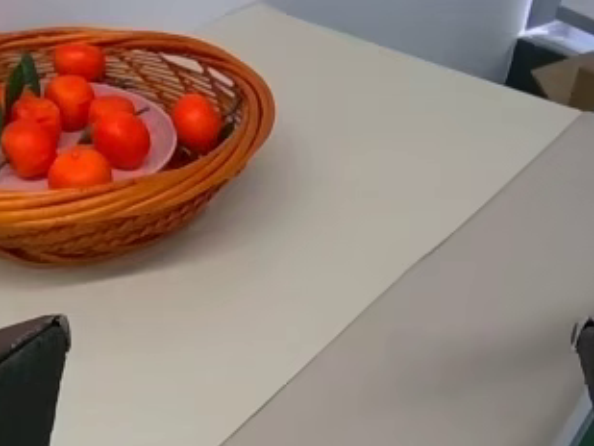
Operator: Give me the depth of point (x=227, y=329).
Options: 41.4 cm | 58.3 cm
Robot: 41.4 cm
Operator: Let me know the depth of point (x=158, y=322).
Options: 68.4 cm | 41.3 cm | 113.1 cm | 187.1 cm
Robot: 41.3 cm
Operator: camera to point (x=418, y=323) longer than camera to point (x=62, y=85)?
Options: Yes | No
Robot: No
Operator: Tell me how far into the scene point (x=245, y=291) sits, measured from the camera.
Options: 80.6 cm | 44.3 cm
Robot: 44.3 cm
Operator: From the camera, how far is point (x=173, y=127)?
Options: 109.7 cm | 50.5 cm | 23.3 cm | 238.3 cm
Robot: 50.5 cm
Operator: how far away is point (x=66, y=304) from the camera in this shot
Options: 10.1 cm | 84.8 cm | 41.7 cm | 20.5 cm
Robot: 41.7 cm
